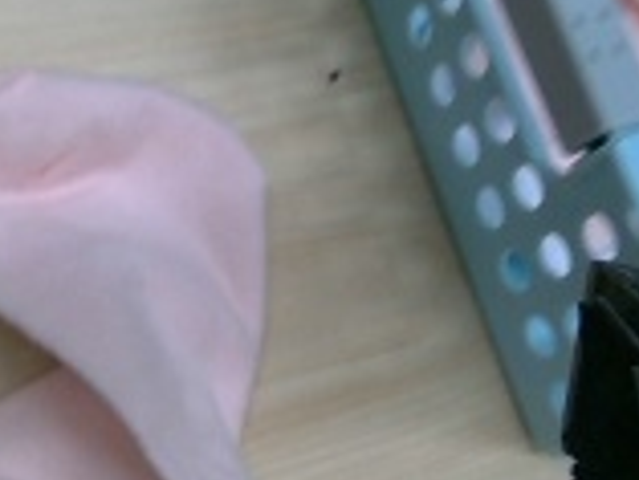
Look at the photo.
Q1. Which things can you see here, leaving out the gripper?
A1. Pink cloth, grey-blue holed container, small dark speck

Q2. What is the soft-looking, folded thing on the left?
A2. A piece of pink fabric

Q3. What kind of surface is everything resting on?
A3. A light wood-grain surface

Q4. Give me the direct distance from the pink sock @ (111,388) to the point at (22,294).
A4. 2.9 centimeters

